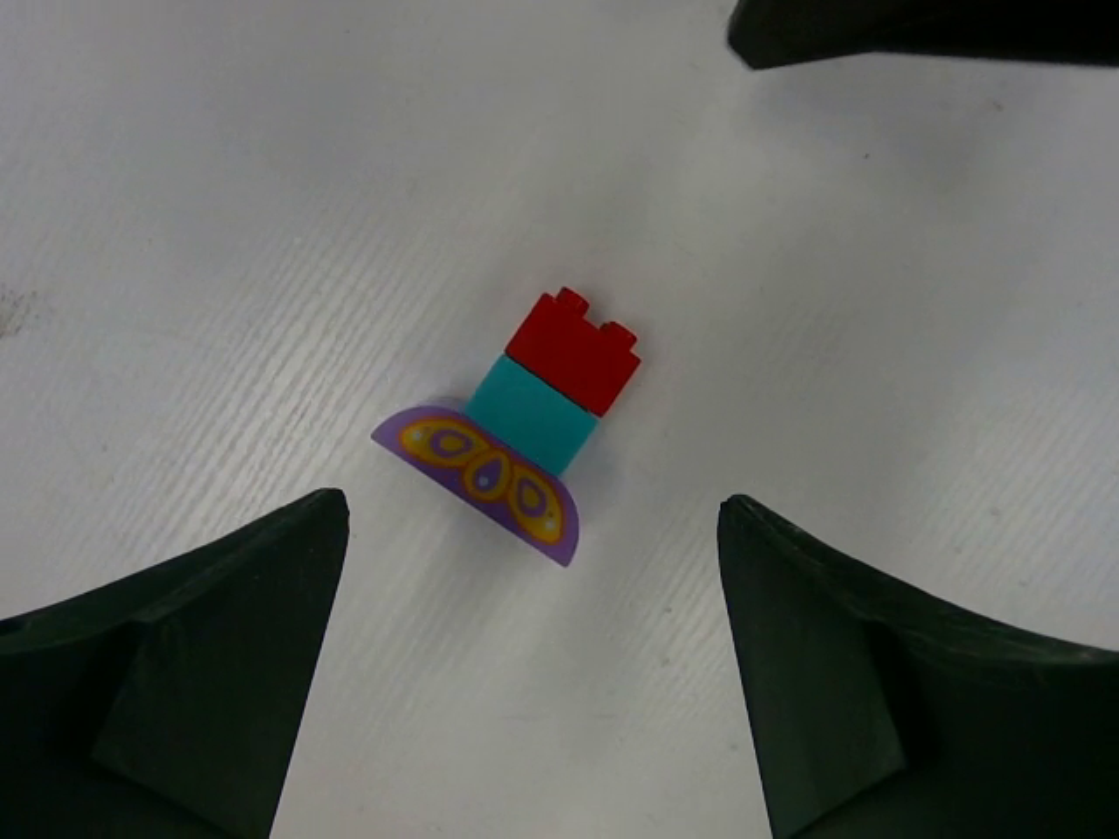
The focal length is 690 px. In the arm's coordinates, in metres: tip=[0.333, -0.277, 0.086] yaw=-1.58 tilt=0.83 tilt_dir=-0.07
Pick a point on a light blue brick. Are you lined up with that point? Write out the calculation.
Light blue brick: at (514, 406)
Where the gripper would land if it went straight down: (523, 488)
Offset right in the image ≈ -0.002 m
Offset up in the image ≈ 0.021 m
Image right, in the arm's axes = (cos(yaw), sin(yaw)) = (cos(-1.58), sin(-1.58)) = (-0.009, -1.000)
Image up, in the arm's axes = (-sin(yaw), cos(yaw)) = (1.000, -0.009)
Move = offset right · image right + offset up · image up = -0.002 · (-0.009, -1.000) + 0.021 · (1.000, -0.009) = (0.021, 0.002) m
Target = tip + move = (0.333, -0.277) + (0.021, 0.002) = (0.354, -0.275) m
Length of the move = √(0.021² + 0.002²) = 0.021 m
Lined up (within 0.02 m)? 0.021 ≥ 0.02, so no
